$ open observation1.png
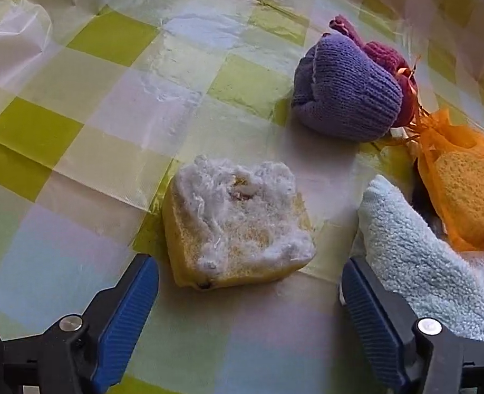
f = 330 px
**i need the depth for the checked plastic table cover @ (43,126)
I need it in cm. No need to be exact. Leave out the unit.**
16

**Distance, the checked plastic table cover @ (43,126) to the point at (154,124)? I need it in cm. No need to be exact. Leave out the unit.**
7

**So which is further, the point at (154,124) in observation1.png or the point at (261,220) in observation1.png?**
point at (154,124) in observation1.png

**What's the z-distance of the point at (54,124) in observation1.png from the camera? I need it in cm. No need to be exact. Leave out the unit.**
16

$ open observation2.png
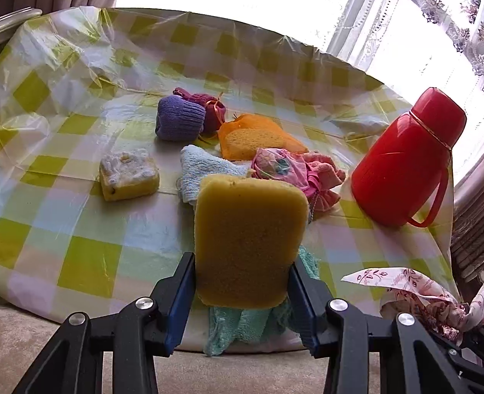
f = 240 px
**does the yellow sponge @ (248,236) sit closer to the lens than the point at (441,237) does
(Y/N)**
Y

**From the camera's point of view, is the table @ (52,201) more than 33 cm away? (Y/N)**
N

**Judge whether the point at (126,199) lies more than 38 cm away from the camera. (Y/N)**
N

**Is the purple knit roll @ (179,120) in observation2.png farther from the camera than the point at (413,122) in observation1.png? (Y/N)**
Y

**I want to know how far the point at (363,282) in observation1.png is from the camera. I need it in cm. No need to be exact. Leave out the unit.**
10

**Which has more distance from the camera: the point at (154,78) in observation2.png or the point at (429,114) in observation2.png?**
point at (154,78) in observation2.png

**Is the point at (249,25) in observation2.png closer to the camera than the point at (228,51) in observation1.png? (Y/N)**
N

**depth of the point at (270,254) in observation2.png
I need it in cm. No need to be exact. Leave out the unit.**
10

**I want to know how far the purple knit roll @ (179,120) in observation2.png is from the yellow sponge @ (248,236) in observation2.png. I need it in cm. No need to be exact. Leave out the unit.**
25

